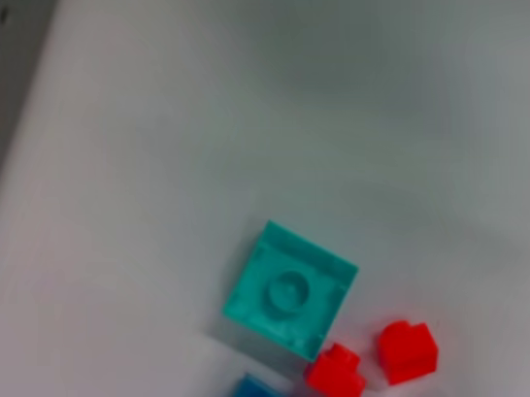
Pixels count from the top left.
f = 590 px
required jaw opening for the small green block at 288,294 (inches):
1.2
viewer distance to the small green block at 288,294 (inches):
7.3
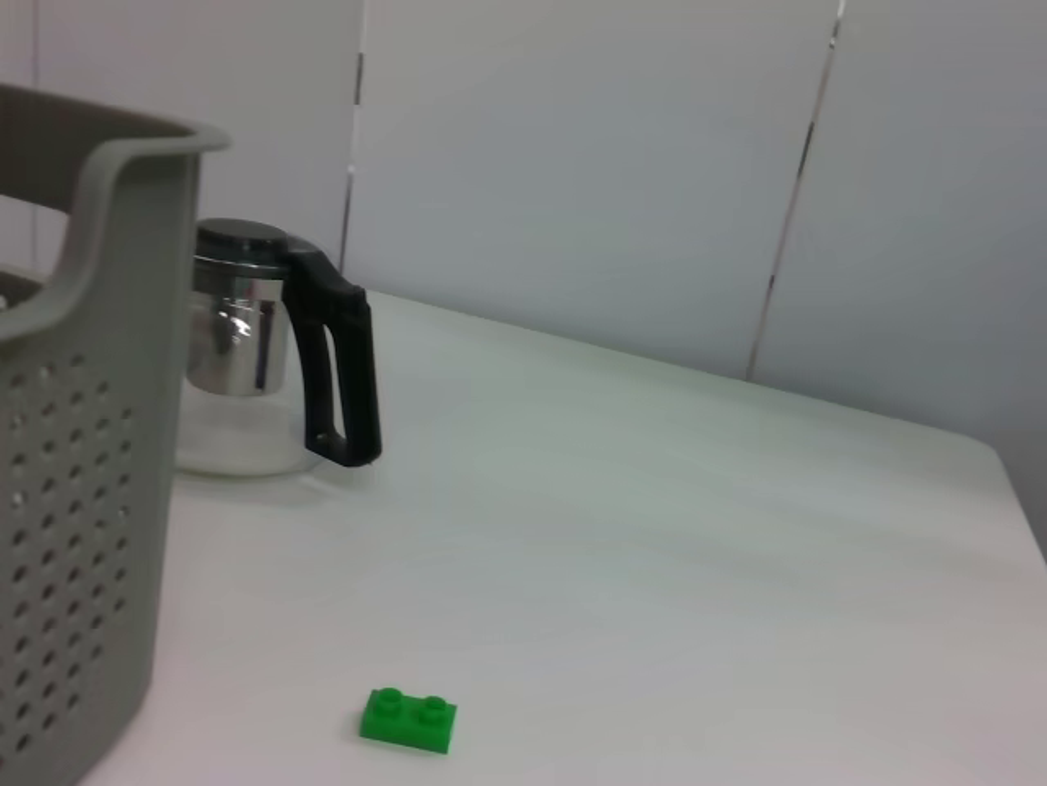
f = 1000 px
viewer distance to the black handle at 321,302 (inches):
18.9
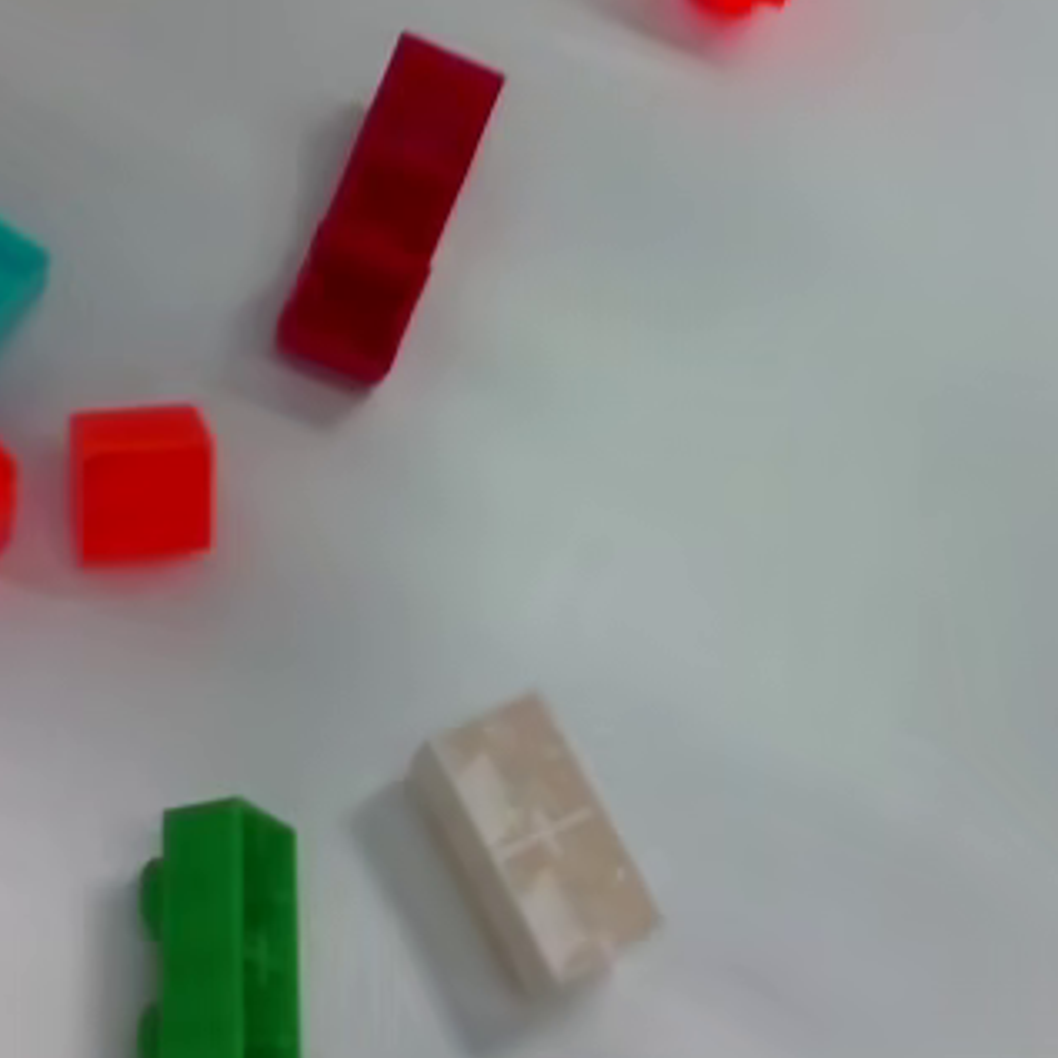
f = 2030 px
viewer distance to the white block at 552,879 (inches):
9.2
